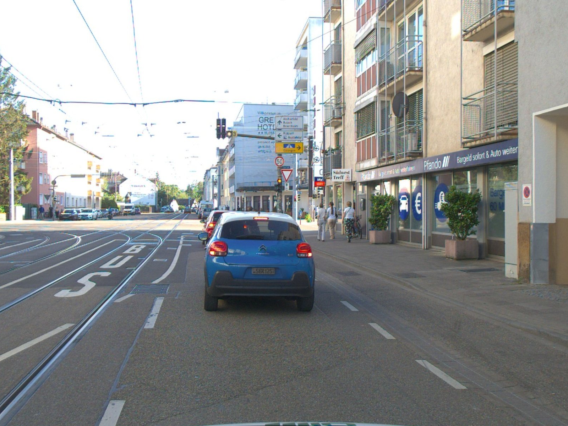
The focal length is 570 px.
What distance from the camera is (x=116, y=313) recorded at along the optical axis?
8466 mm

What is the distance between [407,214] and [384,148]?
103 inches

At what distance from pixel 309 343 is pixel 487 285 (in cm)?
558

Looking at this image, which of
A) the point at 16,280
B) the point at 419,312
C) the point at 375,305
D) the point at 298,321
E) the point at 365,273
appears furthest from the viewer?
the point at 365,273

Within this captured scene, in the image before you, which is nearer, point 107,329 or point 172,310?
point 107,329

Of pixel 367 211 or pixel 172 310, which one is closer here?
pixel 172 310

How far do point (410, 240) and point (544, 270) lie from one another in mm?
10312

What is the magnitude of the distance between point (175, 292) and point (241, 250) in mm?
2939

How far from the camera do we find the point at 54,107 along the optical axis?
22908 millimetres

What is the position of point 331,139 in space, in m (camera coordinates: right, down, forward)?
(2.71, -4.02, 33.01)

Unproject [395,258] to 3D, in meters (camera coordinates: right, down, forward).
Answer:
(3.19, 1.25, 16.45)

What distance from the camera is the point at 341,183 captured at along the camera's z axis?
30.8m

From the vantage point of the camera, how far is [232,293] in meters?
8.17

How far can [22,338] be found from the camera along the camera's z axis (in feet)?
22.3

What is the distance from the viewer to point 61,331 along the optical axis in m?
7.16

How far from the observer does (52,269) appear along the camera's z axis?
47.7 feet

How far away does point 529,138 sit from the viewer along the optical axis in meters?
11.1

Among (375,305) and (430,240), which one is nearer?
(375,305)

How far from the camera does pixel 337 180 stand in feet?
94.3

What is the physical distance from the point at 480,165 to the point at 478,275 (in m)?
4.28

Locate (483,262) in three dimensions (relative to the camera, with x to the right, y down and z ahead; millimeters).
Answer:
(5177, 1224, 14923)

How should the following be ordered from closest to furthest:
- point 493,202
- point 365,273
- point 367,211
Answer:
point 365,273 < point 493,202 < point 367,211

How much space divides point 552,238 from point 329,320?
5232 mm
